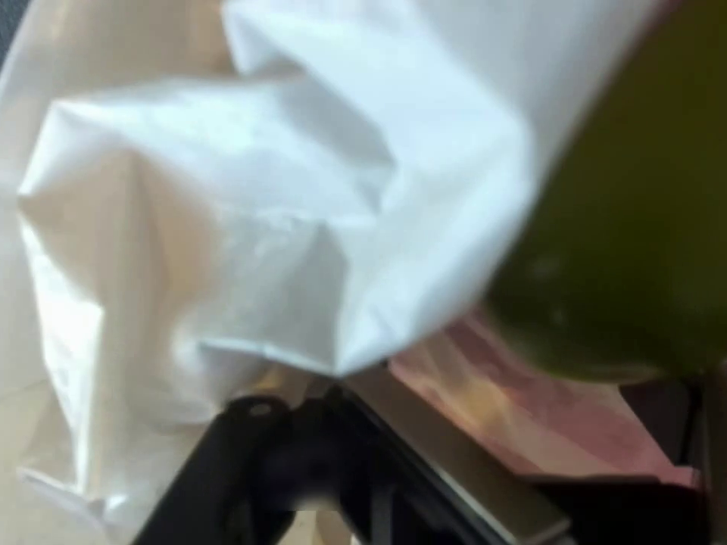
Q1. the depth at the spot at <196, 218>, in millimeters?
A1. About 126 mm from the camera.

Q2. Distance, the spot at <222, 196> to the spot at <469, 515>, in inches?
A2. Straight line: 3.2 in.

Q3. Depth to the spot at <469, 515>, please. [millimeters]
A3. The depth is 76 mm.

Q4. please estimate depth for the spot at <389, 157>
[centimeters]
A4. It's roughly 10.8 cm from the lens.

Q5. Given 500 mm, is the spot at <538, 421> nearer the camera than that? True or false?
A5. true

